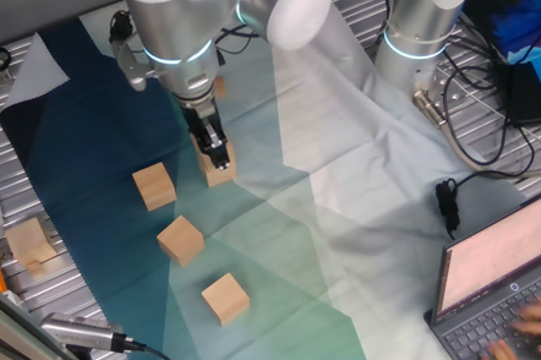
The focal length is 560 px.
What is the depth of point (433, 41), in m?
1.04
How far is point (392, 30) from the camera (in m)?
1.06
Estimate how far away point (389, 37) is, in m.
1.08
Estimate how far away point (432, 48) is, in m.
1.06
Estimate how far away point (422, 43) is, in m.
1.05
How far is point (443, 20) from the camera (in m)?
1.00
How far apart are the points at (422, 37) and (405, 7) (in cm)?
6.6
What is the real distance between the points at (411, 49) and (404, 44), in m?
0.02
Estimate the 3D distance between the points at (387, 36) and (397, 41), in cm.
2.8
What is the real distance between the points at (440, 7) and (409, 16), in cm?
5.7
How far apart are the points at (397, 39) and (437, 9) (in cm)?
10.9
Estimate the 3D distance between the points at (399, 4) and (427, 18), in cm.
5.8
